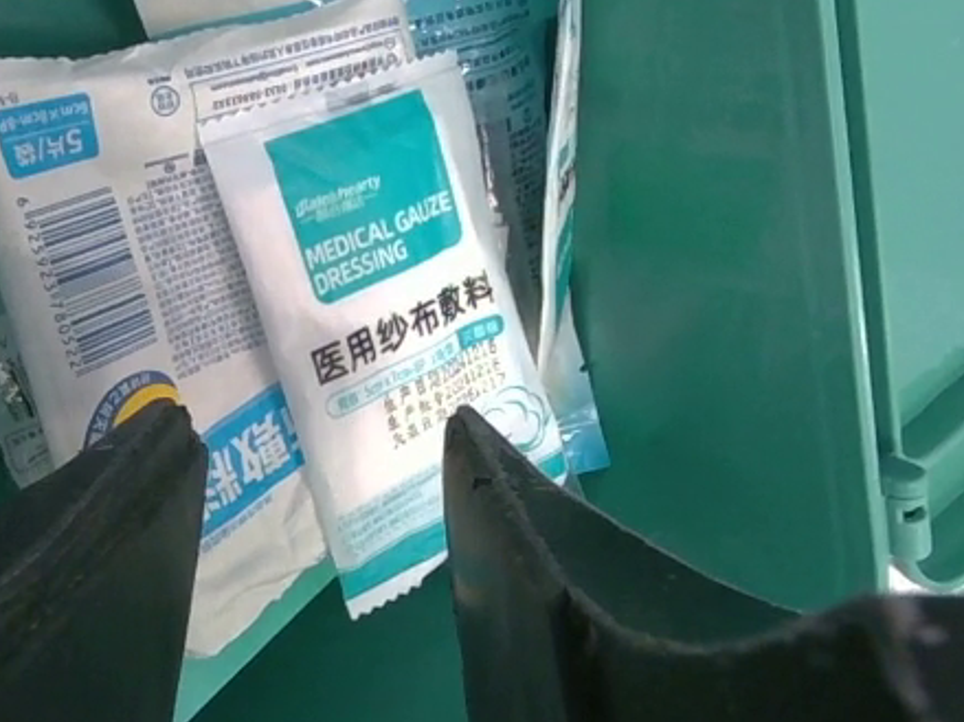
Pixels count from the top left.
[request] Does the photo show a gauze dressing packet? Yes or no?
[reply] yes
[request] open medicine kit visible? Yes or no?
[reply] yes
